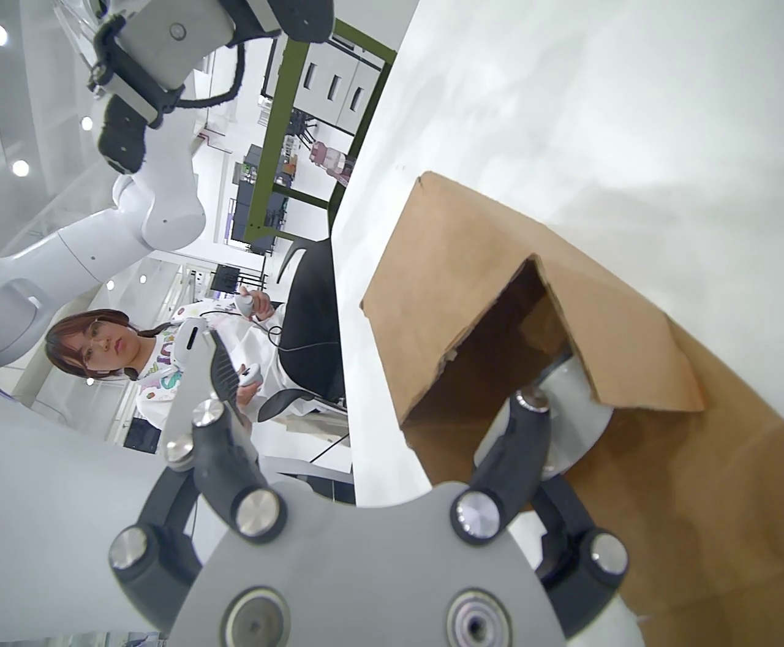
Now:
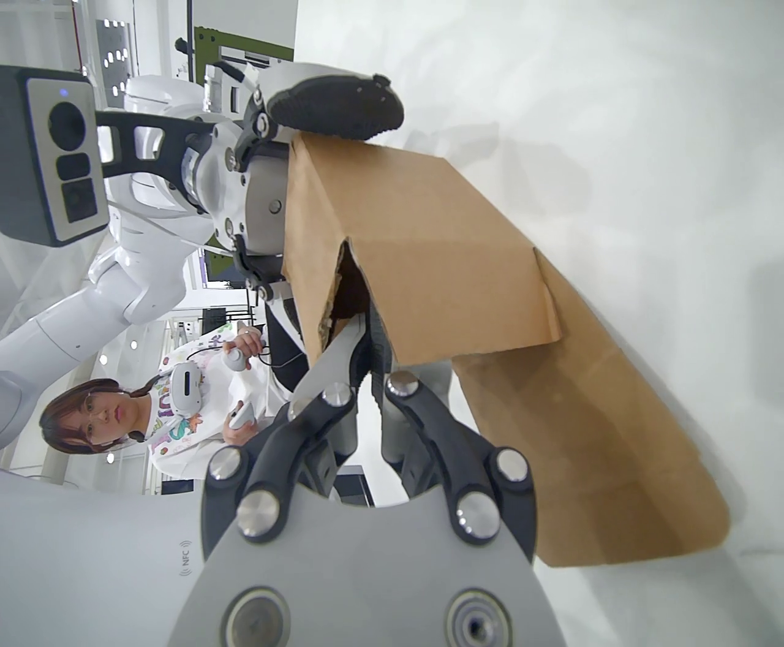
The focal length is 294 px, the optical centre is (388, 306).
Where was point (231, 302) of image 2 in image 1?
[247, 266]
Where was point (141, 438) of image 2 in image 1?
[134, 377]
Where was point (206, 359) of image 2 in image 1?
[218, 320]
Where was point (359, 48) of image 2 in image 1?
[479, 86]
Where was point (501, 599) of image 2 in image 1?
on the gripper
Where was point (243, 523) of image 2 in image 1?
on the gripper
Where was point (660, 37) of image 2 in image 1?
out of view
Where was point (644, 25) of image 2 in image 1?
out of view
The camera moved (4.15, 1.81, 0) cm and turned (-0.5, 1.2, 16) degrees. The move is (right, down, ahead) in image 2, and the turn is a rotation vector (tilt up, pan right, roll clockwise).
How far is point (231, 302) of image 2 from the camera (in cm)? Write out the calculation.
Match in image 1: (247, 266)
Lens distortion: small
With the camera's turn undone = (247, 266) rotated by (0.5, -1.2, -16) degrees = (233, 305)
Parallax in y = 305 - 302 = 3 px, too small to triangulate
Estimated depth ≈ 464.0 cm
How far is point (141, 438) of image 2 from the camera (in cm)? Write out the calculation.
Match in image 1: (134, 377)
Lens distortion: too large to triangulate
Estimated depth ≈ 79.2 cm
